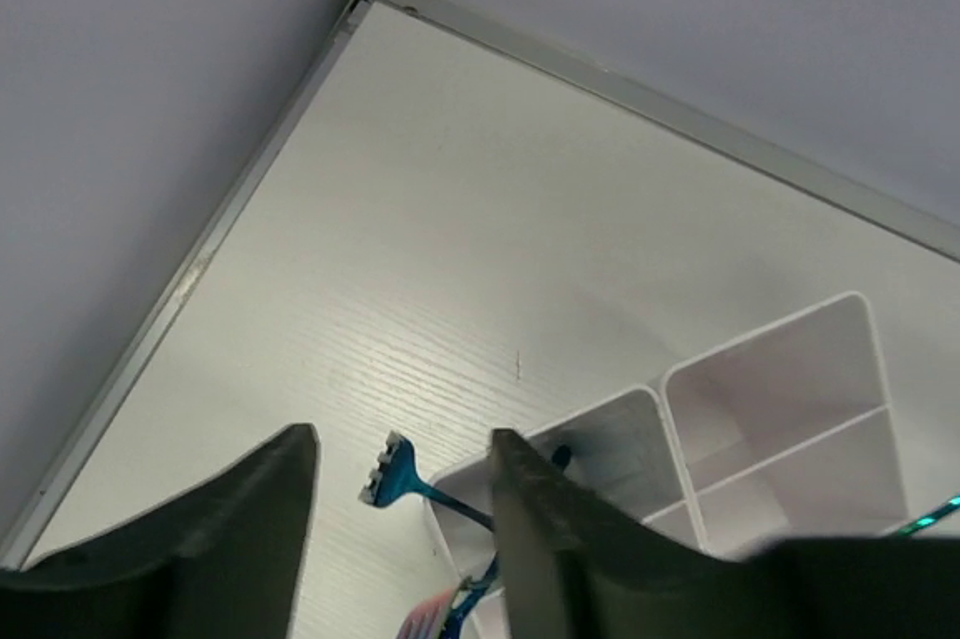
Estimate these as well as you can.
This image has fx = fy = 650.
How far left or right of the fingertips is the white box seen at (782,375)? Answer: That's 16.8 cm right.
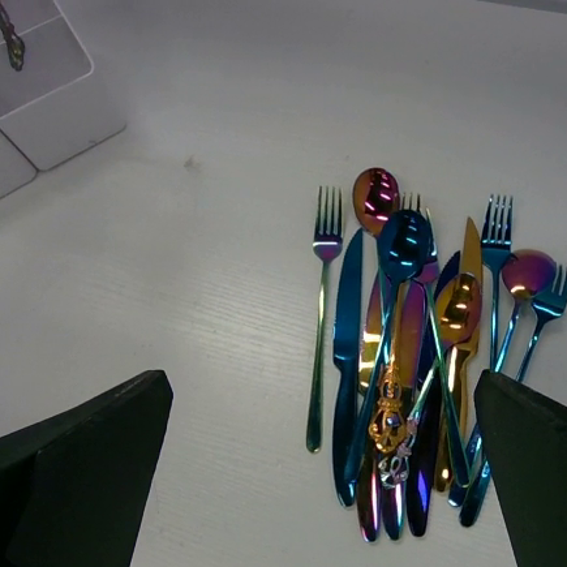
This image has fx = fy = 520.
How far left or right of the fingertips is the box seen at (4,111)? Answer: That's 27.8 cm left.
